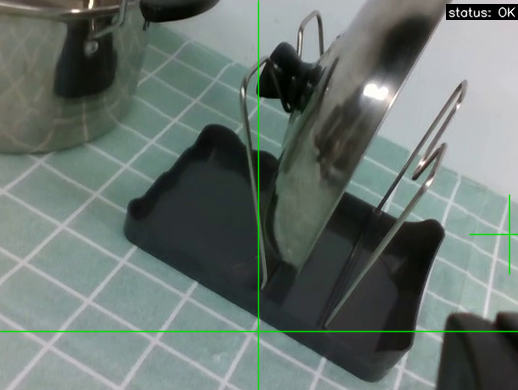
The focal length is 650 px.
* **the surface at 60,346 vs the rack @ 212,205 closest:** the surface at 60,346
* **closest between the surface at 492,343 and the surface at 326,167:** the surface at 492,343
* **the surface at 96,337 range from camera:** 38.7 centimetres
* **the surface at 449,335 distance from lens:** 11.6 centimetres
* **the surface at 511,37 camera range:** 54.6 centimetres
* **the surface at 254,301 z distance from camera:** 43.0 centimetres
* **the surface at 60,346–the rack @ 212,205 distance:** 16.7 centimetres
